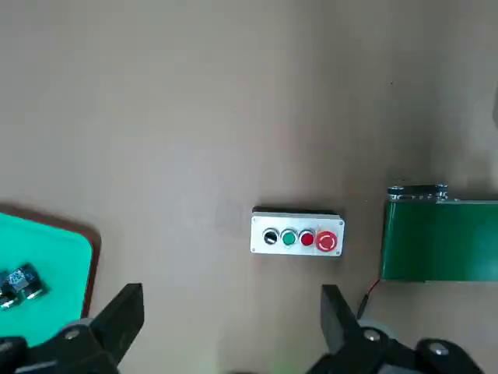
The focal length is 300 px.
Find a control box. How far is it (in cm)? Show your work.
Pixel: (297, 234)
Opposite edges: (250, 229), (343, 234)
Size in pixels = sqrt((343 - 250)**2 + (234 - 229)**2) = 93 px
Physical size ~ 17.1 cm
Depth = focal length * physical size / size in pixels = 300 * 17.1 / 93 = 55.2 cm
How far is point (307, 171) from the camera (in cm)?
59.8
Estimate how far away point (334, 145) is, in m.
0.59
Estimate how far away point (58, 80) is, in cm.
57.3
